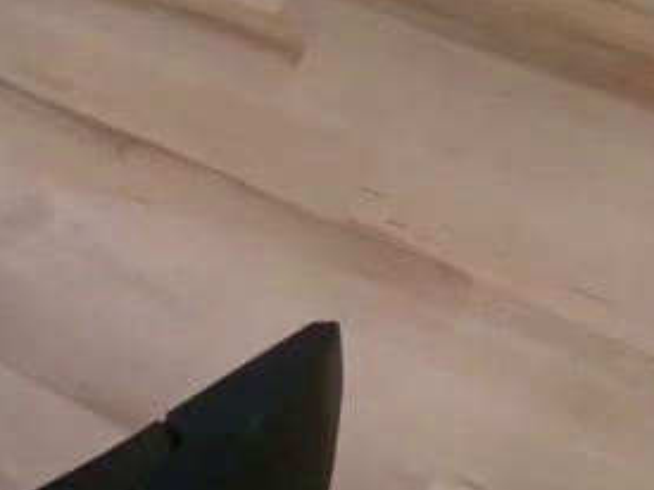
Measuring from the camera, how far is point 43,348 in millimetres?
437

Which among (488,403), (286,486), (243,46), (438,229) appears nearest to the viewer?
(286,486)

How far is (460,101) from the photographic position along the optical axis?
1.286 feet

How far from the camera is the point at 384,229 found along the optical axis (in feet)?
1.278

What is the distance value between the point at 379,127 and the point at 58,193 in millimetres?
186

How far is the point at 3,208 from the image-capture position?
0.466 m

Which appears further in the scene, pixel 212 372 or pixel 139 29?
pixel 139 29

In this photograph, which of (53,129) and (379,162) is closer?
(379,162)

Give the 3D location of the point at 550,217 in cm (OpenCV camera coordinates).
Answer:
(10.9, -1.3, 36.3)

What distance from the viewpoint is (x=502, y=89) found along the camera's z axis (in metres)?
0.386

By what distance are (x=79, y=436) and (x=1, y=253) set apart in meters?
0.115

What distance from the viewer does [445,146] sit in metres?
0.389

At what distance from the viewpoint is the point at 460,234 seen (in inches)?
14.80

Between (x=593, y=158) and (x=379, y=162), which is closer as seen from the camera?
(x=593, y=158)

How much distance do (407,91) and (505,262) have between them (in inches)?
4.17

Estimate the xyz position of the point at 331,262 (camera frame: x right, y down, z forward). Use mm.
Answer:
(4, 9, 395)

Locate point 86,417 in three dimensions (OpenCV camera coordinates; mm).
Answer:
(-119, 87, 419)

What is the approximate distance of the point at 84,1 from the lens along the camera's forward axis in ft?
1.586

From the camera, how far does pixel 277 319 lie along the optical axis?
1.303ft

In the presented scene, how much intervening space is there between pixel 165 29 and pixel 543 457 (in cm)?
31.4

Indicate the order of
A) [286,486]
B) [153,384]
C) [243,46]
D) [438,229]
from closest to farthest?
[286,486] → [438,229] → [153,384] → [243,46]

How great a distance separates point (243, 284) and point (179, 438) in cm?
33.5

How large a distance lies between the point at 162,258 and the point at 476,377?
0.585 ft
